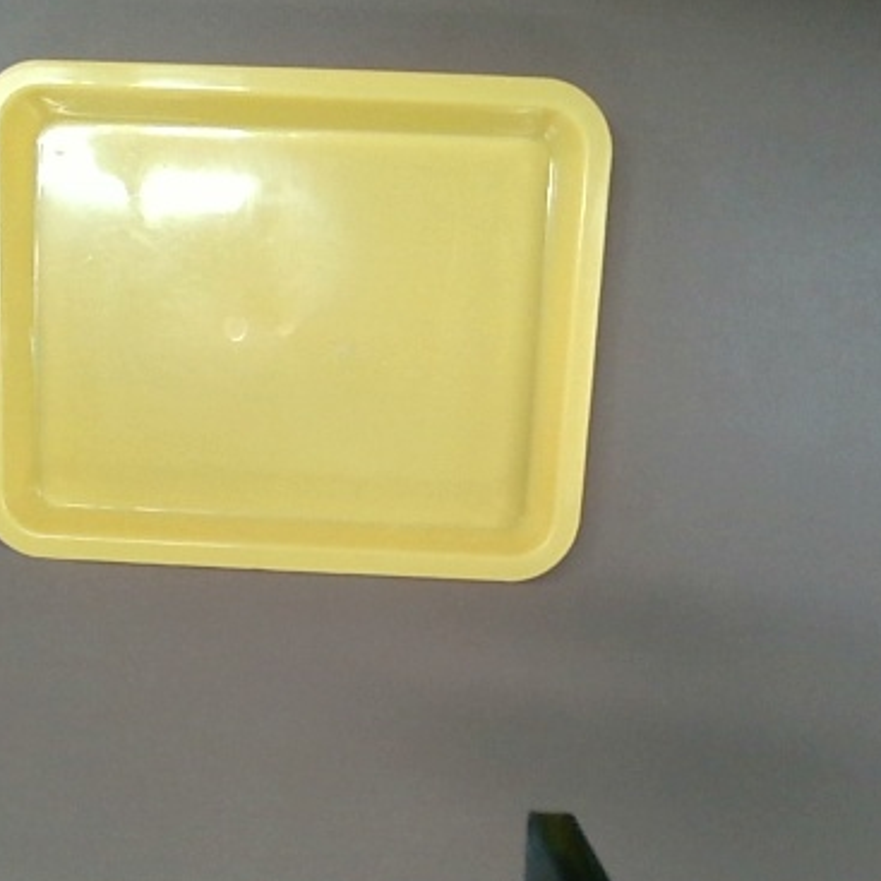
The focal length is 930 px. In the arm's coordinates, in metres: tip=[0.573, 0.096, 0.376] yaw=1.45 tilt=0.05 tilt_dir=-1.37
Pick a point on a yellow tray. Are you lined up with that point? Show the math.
Yellow tray: at (286, 303)
Spot straight below the gripper: (328, 509)
Gap right in the image ≈ -0.023 m
Gap up in the image ≈ 0.119 m
Image right, in the arm's axes = (cos(yaw), sin(yaw)) = (cos(1.45), sin(1.45)) = (0.121, 0.993)
Image up, in the arm's axes = (-sin(yaw), cos(yaw)) = (-0.993, 0.121)
Move = gap right × image right + gap up × image up = -0.023 × (0.121, 0.993) + 0.119 × (-0.993, 0.121) = (-0.121, -0.008) m
Goal = tip + move = (0.573, 0.096) + (-0.121, -0.008) = (0.452, 0.088) m
Length of the move = √((-0.121)² + (-0.008)²) = 0.121 m
Lined up (within 0.02 m)? 0.121 ≥ 0.02, so no
